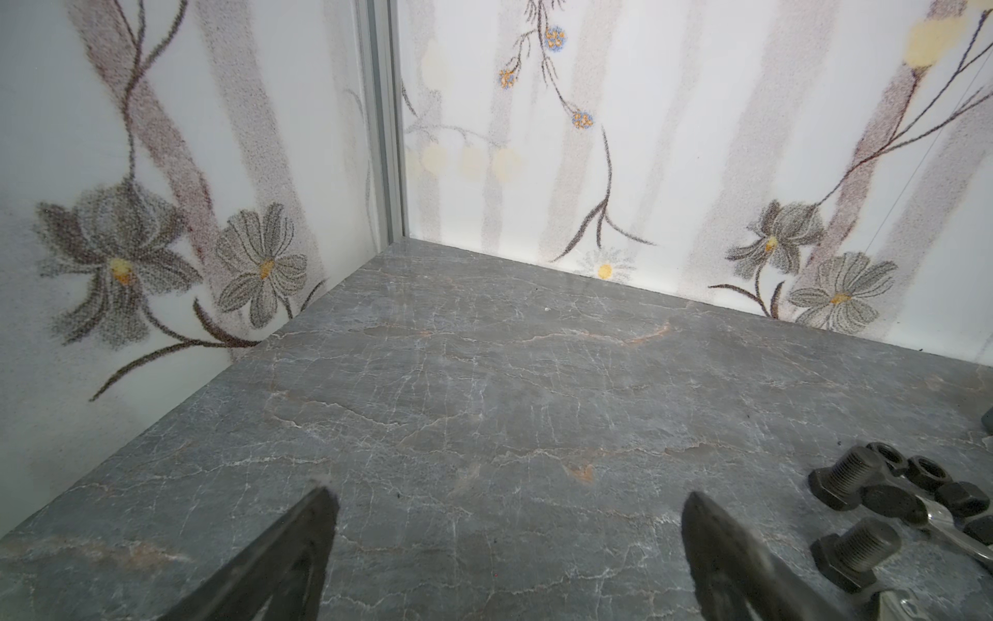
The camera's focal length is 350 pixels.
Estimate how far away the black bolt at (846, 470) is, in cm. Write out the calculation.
True span ≈ 4.4 cm
Edges: (825, 503), (862, 446)
Span in the image = √((862 − 825)² + (503 − 446)²) = 68 px
Depth = focal length × true span / span in the image = 350 × 4.4 / 68 = 22.6 cm
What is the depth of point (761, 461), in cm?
25.6
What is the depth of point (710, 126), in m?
0.39
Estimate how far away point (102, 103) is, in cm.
21.0
